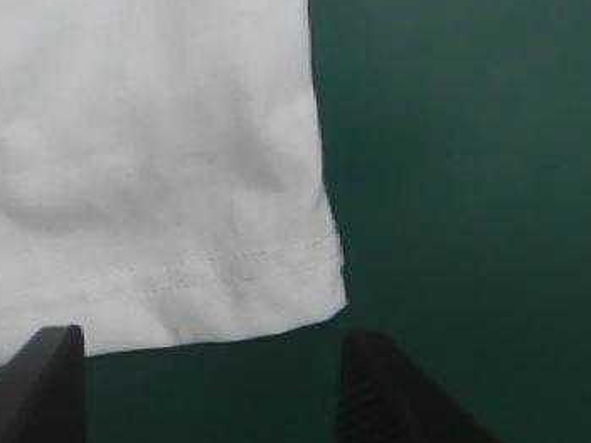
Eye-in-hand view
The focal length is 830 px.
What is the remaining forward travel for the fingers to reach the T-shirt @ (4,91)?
about 96 mm
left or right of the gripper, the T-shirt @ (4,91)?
left
